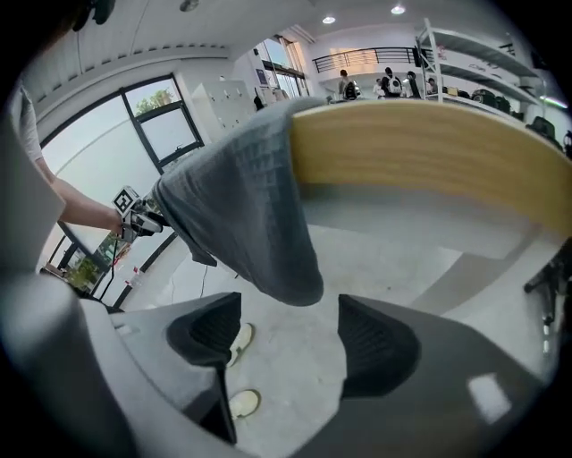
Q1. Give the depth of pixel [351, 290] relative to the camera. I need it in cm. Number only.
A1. 65.7

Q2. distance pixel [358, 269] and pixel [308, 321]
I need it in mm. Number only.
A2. 408

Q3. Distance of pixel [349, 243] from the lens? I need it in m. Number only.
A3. 0.877

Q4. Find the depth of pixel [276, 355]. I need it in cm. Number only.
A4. 51.6

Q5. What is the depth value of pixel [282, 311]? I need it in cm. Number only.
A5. 68.0

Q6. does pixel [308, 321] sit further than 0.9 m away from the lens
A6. no

